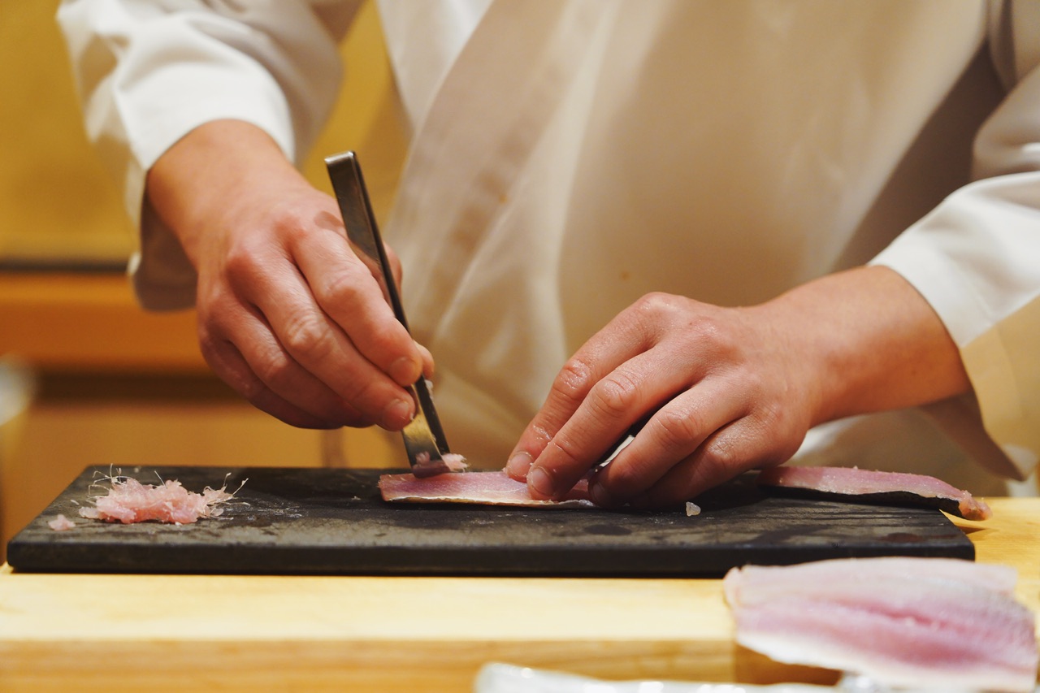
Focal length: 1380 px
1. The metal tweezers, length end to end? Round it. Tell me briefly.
Best guess, 14 cm.
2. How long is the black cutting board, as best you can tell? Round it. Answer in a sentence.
It measures roughly 36 cm.
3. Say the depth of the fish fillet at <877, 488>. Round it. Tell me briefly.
58 cm, roughly.
